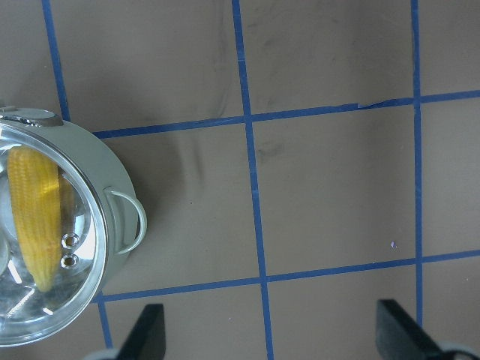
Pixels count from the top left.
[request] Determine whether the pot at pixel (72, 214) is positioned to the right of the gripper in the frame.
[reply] Nope
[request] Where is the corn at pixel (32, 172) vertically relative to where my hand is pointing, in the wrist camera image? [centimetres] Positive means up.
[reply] +4.5
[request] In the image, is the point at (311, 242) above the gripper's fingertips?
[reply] Yep
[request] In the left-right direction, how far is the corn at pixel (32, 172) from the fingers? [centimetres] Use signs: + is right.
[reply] -24.5
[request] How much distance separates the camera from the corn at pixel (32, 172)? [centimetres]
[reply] 38.4
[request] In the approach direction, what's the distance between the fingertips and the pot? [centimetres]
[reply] 27.3
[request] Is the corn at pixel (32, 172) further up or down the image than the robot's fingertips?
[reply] Up
